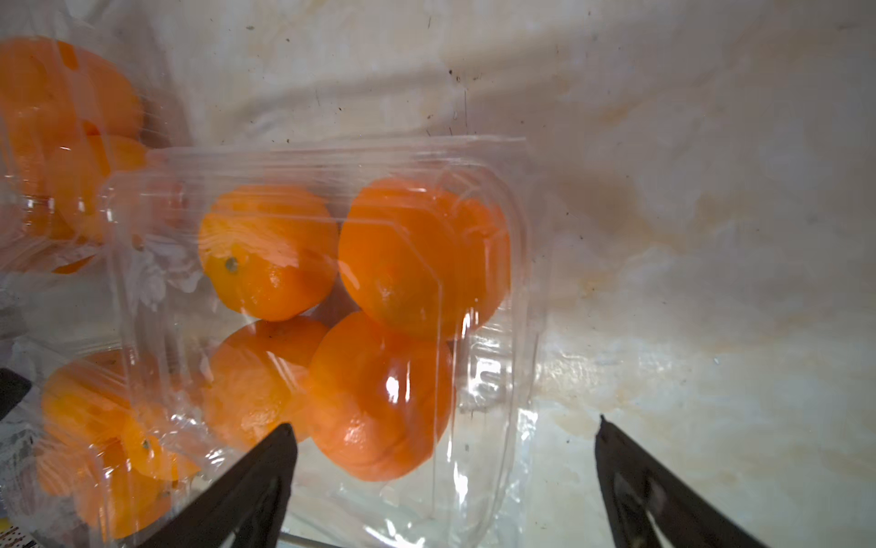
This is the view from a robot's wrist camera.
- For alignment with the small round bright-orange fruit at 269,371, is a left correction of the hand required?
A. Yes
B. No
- A
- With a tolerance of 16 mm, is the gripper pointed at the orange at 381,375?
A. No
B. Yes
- A
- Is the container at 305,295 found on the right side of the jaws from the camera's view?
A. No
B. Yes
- A
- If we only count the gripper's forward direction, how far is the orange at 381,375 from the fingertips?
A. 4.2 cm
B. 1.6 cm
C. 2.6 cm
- A
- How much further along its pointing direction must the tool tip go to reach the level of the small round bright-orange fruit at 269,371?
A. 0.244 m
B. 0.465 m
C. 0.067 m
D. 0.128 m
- C
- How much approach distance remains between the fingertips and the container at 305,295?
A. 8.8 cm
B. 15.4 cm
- A
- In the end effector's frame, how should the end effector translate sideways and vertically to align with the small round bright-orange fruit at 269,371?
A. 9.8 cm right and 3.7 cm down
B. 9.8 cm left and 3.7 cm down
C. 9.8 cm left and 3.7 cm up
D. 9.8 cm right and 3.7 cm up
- B
